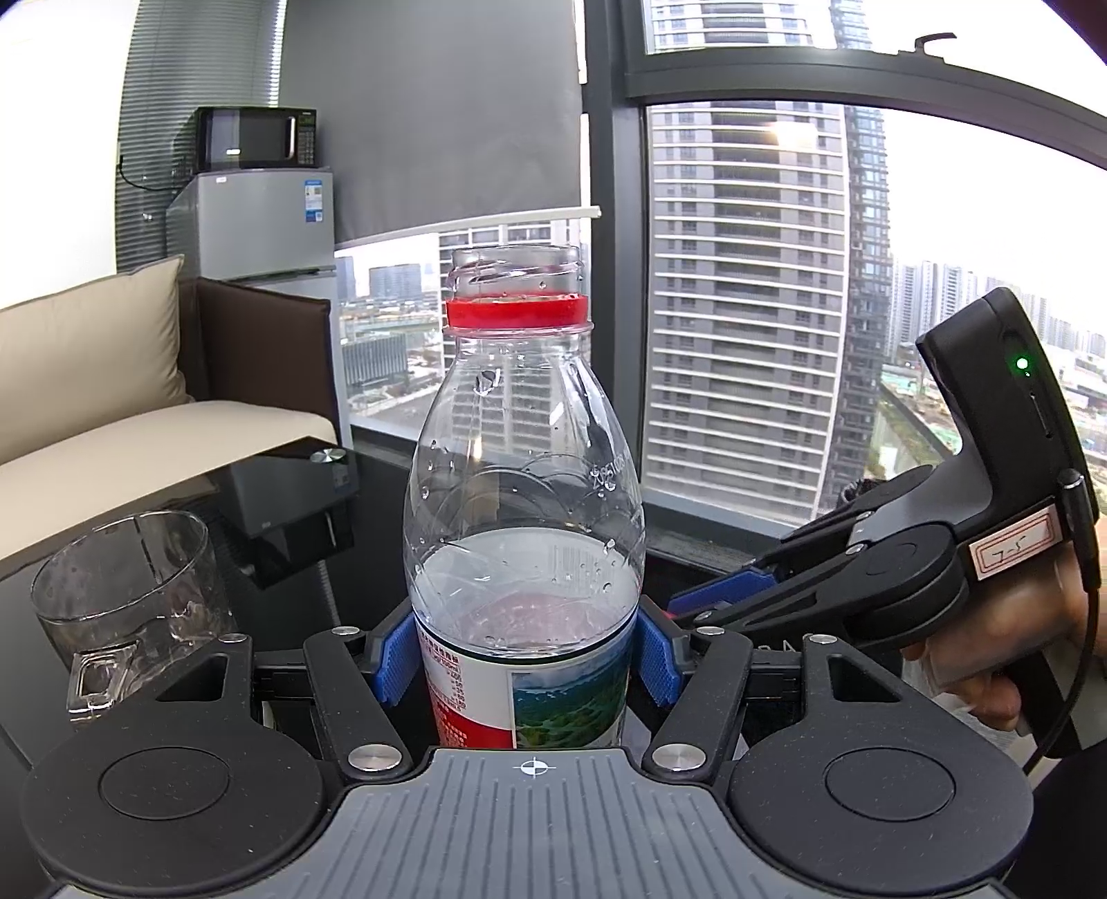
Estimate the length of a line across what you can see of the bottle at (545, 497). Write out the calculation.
Physical size ≈ 5.3 cm
Edge pixels: (407, 497), (640, 497)
Size in pixels = 640 − 407 = 233 px
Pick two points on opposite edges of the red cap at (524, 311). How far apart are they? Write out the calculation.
Physical size ≈ 3.0 cm
Edge pixels: (446, 313), (587, 310)
Size in pixels = √((587 − 446)² + (313 − 310)²) = 141 px
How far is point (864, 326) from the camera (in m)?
0.905
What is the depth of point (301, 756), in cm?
6.0
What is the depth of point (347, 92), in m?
1.313
